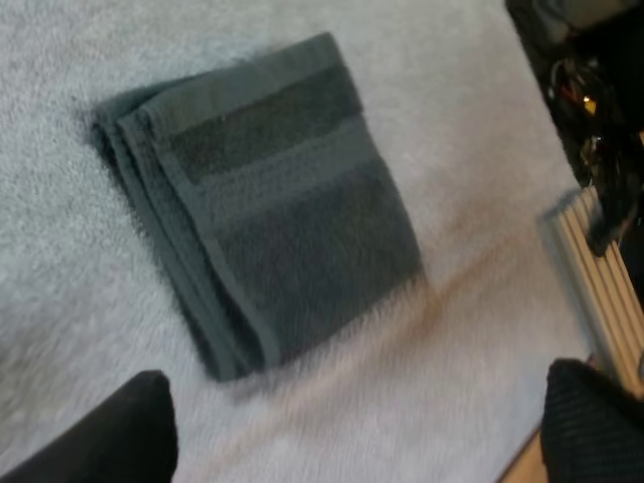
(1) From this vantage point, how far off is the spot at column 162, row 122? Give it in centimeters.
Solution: 28.9
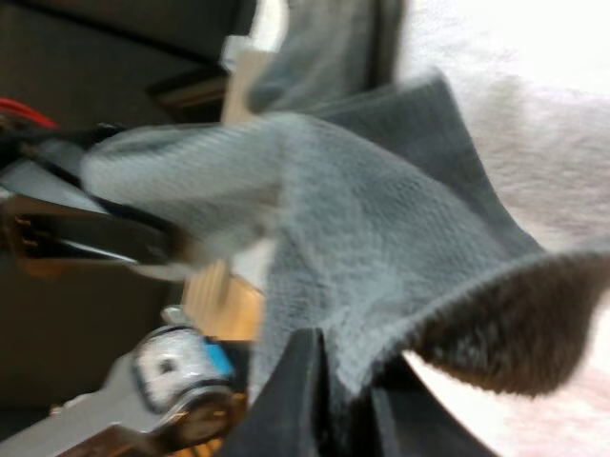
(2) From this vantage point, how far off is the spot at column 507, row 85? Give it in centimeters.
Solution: 40.8
